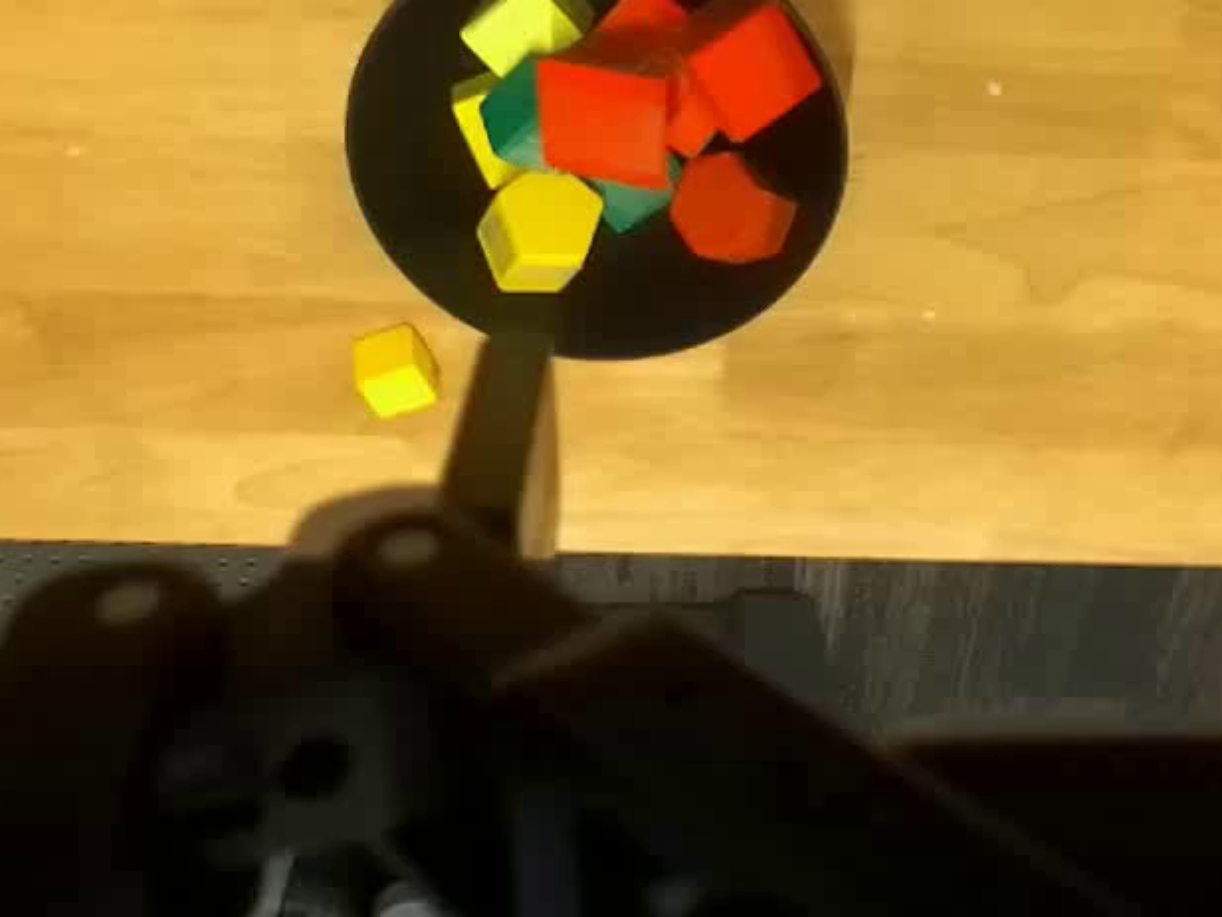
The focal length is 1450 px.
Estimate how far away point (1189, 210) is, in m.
0.553
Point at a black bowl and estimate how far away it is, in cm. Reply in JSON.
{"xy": [395, 179], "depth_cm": 52.5}
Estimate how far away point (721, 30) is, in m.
0.490
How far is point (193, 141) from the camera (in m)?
0.548
